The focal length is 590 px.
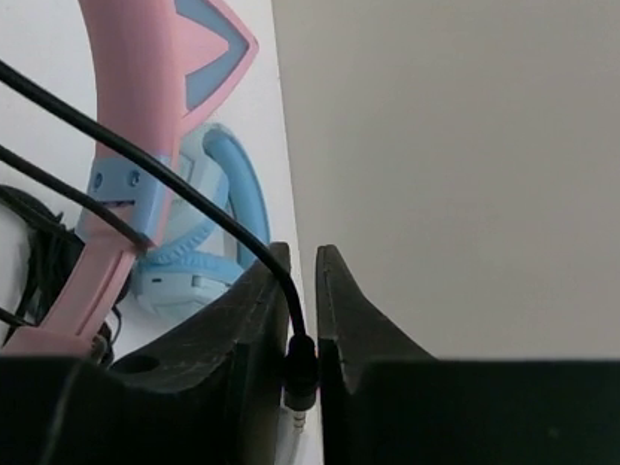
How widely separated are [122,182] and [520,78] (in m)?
0.618

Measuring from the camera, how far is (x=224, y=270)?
524 mm

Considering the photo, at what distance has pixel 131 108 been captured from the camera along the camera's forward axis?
0.502ft

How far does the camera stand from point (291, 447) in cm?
63.8

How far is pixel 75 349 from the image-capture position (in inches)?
5.42

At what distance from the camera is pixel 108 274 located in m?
0.147

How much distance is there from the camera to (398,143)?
0.752 m

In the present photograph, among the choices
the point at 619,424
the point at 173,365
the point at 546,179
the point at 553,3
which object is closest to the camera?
the point at 619,424

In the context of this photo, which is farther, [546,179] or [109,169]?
[546,179]

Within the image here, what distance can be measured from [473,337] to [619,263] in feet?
0.665

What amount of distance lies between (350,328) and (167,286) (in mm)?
425

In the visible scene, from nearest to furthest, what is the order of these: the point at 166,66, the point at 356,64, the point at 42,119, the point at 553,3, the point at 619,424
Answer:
1. the point at 619,424
2. the point at 166,66
3. the point at 42,119
4. the point at 553,3
5. the point at 356,64

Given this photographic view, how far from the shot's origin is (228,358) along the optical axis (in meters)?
0.087

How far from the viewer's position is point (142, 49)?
0.489 feet

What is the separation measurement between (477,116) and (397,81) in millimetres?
112

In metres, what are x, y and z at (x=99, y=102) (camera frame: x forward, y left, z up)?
(0.159, 0.058, 0.036)

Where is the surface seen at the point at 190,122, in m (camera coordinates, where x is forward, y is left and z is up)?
(0.166, 0.034, 0.031)

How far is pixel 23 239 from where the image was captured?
44.0 centimetres

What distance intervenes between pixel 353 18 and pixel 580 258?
1.341 feet

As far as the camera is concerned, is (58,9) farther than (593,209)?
No

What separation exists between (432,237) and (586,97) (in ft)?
0.823

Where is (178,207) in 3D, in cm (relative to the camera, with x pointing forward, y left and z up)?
(47.2, 10.6, 2.0)

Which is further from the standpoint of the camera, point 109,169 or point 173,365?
point 109,169
